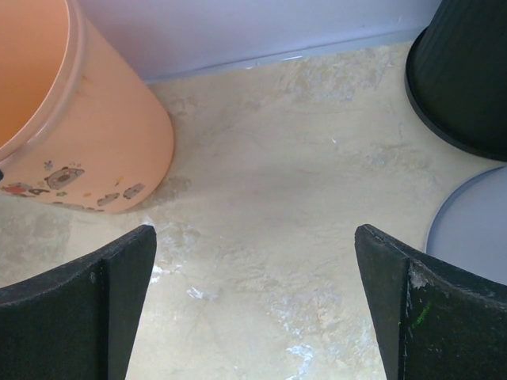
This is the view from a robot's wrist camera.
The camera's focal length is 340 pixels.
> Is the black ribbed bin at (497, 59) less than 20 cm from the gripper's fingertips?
no
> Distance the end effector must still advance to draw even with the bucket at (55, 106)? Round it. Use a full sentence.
The fingertips would draw even with the bucket at (55, 106) after a forward move of 17 cm.
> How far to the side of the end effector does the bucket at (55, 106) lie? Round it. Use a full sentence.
Seen from the wrist camera, the bucket at (55, 106) is offset from the fingertips by 18 cm left.
